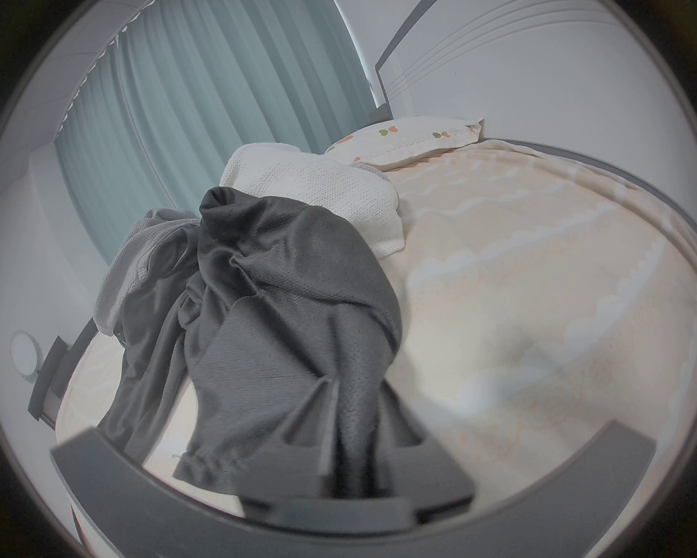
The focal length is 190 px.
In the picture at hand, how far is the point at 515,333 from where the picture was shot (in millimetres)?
67

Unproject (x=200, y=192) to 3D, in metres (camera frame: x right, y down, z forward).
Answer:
(-1.157, -0.679, 1.161)

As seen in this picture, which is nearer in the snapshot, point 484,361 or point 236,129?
point 484,361

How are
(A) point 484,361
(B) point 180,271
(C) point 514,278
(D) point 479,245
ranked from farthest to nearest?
(B) point 180,271, (D) point 479,245, (C) point 514,278, (A) point 484,361

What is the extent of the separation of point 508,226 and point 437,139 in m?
0.383

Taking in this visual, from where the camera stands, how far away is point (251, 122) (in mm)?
942

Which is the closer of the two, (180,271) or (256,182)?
(256,182)

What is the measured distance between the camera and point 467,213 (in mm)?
157

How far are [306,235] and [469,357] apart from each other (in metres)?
0.102

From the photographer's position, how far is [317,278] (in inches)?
3.73

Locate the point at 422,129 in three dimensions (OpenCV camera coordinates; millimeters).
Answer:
(183, -367, 366)

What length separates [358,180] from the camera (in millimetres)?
138

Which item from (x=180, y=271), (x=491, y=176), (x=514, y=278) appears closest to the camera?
(x=514, y=278)

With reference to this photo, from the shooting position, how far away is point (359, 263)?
0.098 meters

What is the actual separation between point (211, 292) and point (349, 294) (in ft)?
0.318

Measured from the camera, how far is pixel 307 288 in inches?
3.73

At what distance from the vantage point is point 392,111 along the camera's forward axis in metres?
0.730

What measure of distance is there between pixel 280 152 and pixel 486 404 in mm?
213

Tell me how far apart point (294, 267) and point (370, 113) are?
1.458m

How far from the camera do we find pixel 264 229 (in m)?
0.121

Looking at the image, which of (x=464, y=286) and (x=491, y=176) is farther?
(x=491, y=176)

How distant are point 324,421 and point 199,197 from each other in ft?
5.792

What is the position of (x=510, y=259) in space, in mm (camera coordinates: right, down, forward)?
(107, -13, 99)
